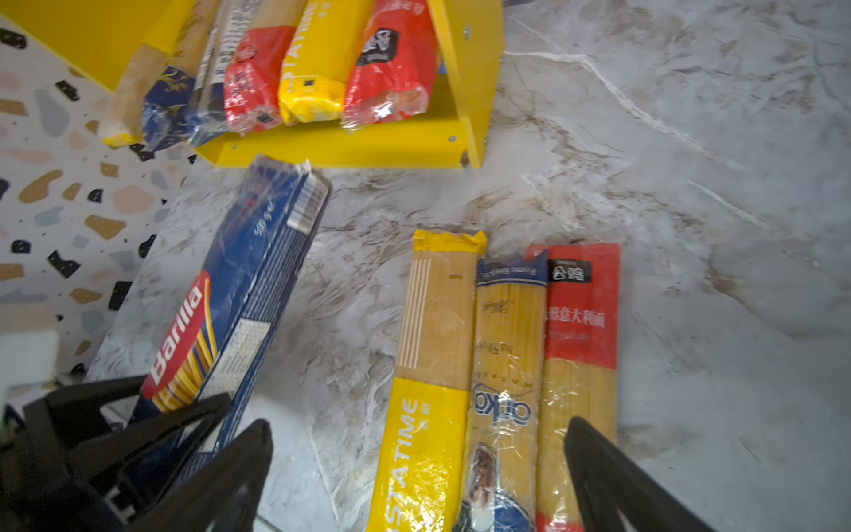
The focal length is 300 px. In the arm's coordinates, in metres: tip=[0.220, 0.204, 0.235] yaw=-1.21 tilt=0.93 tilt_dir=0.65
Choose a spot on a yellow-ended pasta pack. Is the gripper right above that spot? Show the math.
Yellow-ended pasta pack: pixel (418, 479)
Spot straight below the gripper: (493, 412)
Gap right in the image ~ -0.075 m
Gap up in the image ~ -0.053 m
Image right, in the arm's axes = (cos(yaw), sin(yaw)) = (cos(-1.21), sin(-1.21)) = (0.353, -0.936)
Image up, in the arm's axes = (-sin(yaw), cos(yaw)) = (0.936, 0.353)
Move = gap right * image right + gap up * image up = -0.075 * (0.353, -0.936) + (-0.053) * (0.936, 0.353) = (-0.076, 0.051) m
Goal = tip + move = (0.220, 0.204) + (-0.076, 0.051) = (0.144, 0.255) m
Length of the move = sqrt((-0.076)**2 + 0.051**2) = 0.092 m
Lined up (within 0.02 m)? 0.092 >= 0.02, so no
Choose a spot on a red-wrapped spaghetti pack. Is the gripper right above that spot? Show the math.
Red-wrapped spaghetti pack: pixel (391, 80)
Spot straight below the gripper: (493, 412)
Gap right in the image ~ -0.035 m
Gap up in the image ~ 0.217 m
Image right, in the arm's axes = (cos(yaw), sin(yaw)) = (cos(-1.21), sin(-1.21)) = (0.353, -0.936)
Image up, in the arm's axes = (-sin(yaw), cos(yaw)) = (0.936, 0.353)
Move = gap right * image right + gap up * image up = -0.035 * (0.353, -0.936) + 0.217 * (0.936, 0.353) = (0.191, 0.109) m
Goal = tip + move = (0.220, 0.204) + (0.191, 0.109) = (0.411, 0.313) m
Length of the move = sqrt(0.191**2 + 0.109**2) = 0.220 m
Lined up (within 0.02 m)? 0.220 >= 0.02, so no
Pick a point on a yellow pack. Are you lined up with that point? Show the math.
Yellow pack: pixel (320, 58)
Spot straight below the gripper: (493, 412)
Gap right in the image ~ -0.103 m
Gap up in the image ~ 0.269 m
Image right, in the arm's axes = (cos(yaw), sin(yaw)) = (cos(-1.21), sin(-1.21)) = (0.353, -0.936)
Image up, in the arm's axes = (-sin(yaw), cos(yaw)) = (0.936, 0.353)
Move = gap right * image right + gap up * image up = -0.103 * (0.353, -0.936) + 0.269 * (0.936, 0.353) = (0.215, 0.191) m
Goal = tip + move = (0.220, 0.204) + (0.215, 0.191) = (0.435, 0.395) m
Length of the move = sqrt(0.215**2 + 0.191**2) = 0.288 m
Lined up (within 0.02 m)? 0.288 >= 0.02, so no
